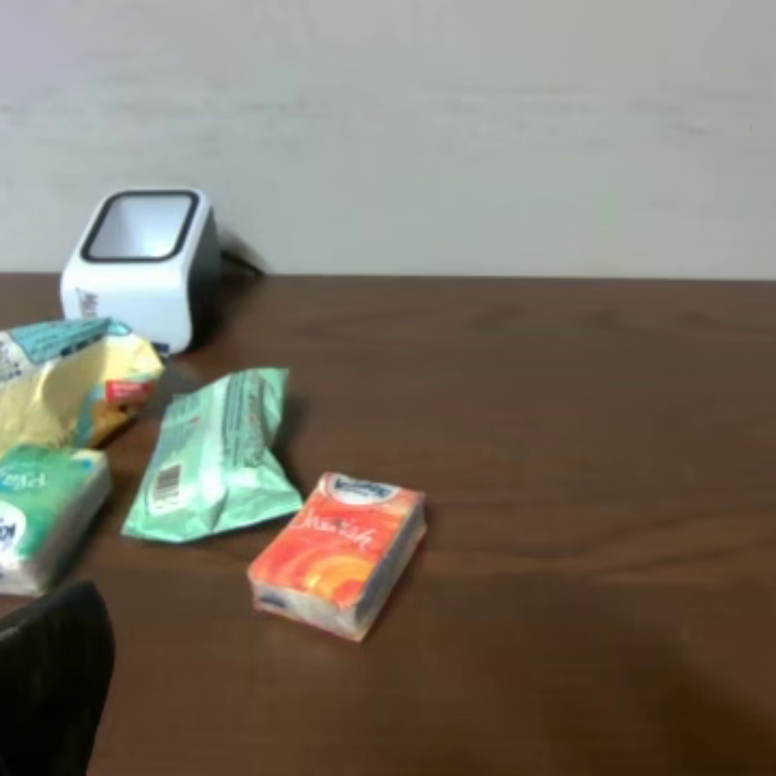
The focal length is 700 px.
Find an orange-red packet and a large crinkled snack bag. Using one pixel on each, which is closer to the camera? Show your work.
Orange-red packet: pixel (324, 572), depth ≈ 28.4 cm
Large crinkled snack bag: pixel (42, 384), depth ≈ 35.7 cm
Compare the depths: 28.4 < 35.7
Closer to the camera: orange-red packet
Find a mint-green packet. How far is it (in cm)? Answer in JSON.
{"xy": [214, 486], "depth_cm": 32.8}
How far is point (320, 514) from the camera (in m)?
0.311
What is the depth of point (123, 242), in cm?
49.4
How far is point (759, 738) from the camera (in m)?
0.249
